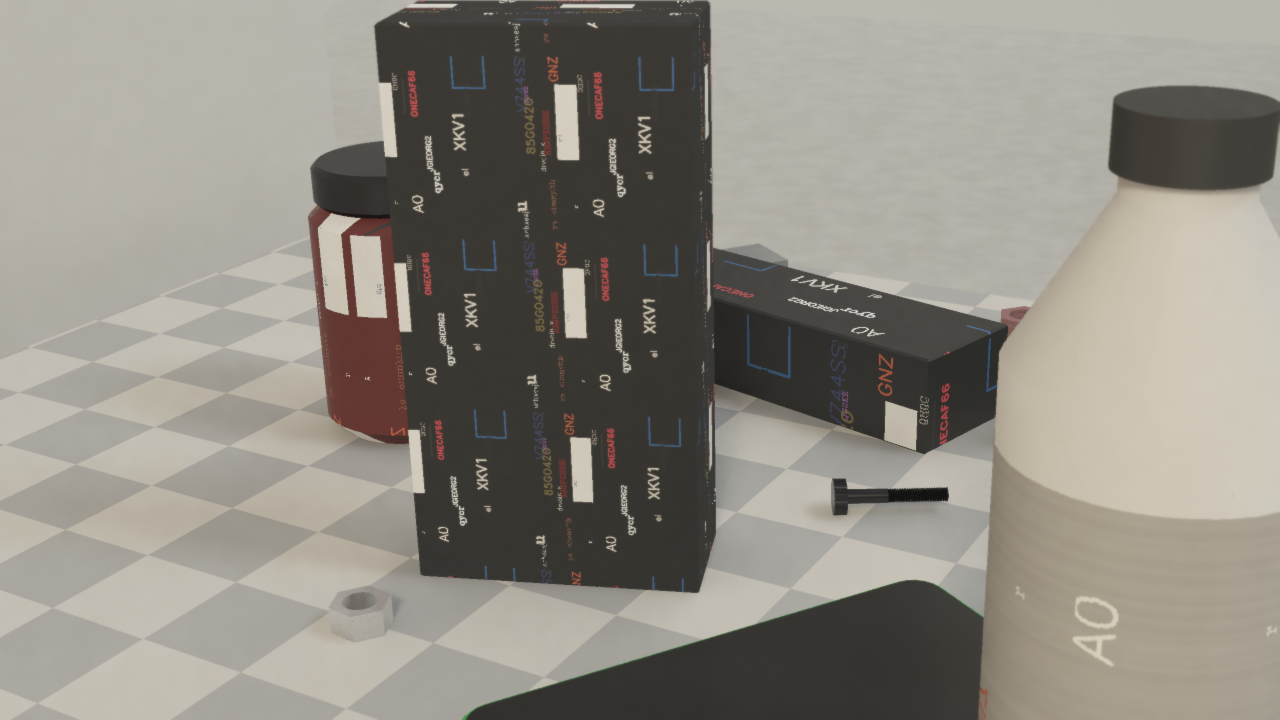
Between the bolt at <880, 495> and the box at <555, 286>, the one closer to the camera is the box.
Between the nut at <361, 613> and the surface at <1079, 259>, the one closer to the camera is the surface at <1079, 259>.
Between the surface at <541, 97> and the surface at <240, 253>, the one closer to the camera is the surface at <541, 97>.
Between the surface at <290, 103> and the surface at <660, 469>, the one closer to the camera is the surface at <660, 469>.
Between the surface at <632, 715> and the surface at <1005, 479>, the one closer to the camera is the surface at <1005, 479>.
